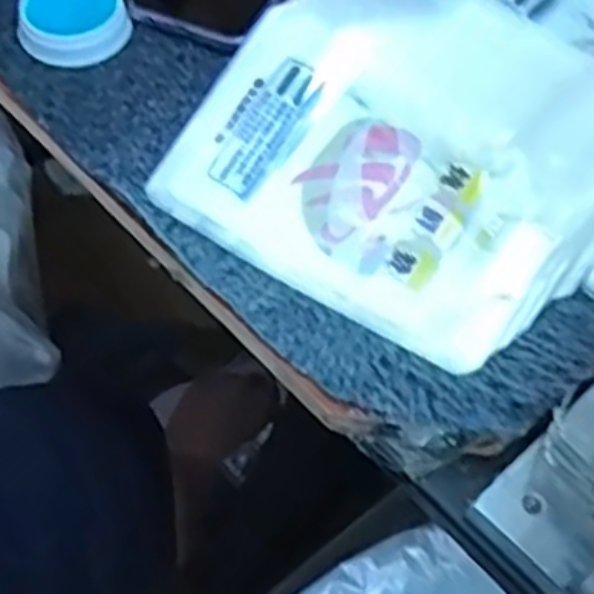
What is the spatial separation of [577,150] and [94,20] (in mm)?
272

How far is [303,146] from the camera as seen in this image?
0.475 metres

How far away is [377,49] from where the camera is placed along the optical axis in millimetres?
492

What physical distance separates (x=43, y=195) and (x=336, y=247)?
56.1cm

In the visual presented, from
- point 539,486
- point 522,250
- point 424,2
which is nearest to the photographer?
point 539,486

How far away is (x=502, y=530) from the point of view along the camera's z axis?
409 mm

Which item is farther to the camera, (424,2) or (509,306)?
(424,2)

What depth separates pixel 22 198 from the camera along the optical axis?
2.755 feet

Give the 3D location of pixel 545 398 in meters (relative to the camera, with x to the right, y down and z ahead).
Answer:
(0.111, 0.045, 0.425)

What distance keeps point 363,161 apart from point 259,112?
0.191ft

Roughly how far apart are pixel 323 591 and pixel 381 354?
0.559ft

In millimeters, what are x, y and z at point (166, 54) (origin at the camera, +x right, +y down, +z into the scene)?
(-74, -137, 530)

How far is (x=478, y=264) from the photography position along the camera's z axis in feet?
1.488

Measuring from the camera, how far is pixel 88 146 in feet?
1.635

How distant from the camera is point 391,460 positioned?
1.424 ft

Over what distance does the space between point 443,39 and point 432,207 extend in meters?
0.101

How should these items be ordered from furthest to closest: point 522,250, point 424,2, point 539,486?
point 424,2 > point 522,250 > point 539,486

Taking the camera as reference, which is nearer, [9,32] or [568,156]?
[568,156]

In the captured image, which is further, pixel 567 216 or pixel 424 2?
pixel 424 2

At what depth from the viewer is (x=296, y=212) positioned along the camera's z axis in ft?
1.533

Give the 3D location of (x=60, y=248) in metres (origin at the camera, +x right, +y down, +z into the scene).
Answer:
(-0.242, -0.050, 0.968)

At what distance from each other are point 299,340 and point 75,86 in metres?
0.199

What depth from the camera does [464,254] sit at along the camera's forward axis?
1.494ft
